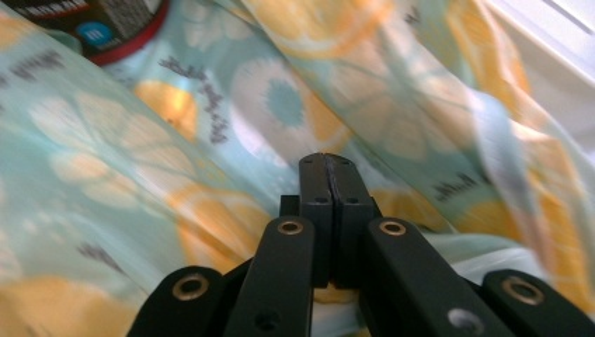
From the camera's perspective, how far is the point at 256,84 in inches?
4.75

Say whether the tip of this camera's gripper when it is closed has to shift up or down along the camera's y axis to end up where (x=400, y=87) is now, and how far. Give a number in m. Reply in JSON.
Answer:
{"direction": "up", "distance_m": 0.033}

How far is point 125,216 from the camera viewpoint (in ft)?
0.282

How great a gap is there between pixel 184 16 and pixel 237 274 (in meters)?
0.112

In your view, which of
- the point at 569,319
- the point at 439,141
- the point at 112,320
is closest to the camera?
the point at 569,319

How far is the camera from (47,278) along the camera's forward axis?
0.080 meters

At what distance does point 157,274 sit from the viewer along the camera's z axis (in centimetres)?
8.3

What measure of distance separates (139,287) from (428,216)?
8.6 cm

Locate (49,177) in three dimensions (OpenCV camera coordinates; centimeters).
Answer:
(-7.0, 0.3, 8.6)

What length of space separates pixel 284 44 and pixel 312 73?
0.051 feet

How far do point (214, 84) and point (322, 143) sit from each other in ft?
0.174

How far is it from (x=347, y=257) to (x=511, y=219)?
50 millimetres

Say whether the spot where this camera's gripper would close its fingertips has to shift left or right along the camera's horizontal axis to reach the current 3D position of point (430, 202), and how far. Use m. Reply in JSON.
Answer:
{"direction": "right", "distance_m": 0.033}

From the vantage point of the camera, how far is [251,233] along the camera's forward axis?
0.292ft

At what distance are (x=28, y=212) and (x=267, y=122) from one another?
0.252 ft

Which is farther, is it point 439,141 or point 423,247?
point 439,141

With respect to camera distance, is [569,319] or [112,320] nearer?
[569,319]

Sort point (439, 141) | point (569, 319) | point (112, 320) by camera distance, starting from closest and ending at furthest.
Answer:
point (569, 319) → point (112, 320) → point (439, 141)

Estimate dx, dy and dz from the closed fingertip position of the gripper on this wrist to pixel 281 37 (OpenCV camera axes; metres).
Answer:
(-0.015, -0.056, 0.002)

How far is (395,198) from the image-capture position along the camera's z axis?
3.82 inches

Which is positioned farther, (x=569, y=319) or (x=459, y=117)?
(x=459, y=117)

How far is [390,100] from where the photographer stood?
0.350ft

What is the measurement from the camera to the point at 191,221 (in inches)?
3.41

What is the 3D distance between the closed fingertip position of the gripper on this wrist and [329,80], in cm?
3.9

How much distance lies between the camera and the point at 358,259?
7.6cm

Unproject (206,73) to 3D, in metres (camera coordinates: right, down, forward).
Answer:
(-0.036, -0.038, 0.123)

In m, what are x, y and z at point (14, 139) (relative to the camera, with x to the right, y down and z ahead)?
(-0.078, -0.008, 0.084)
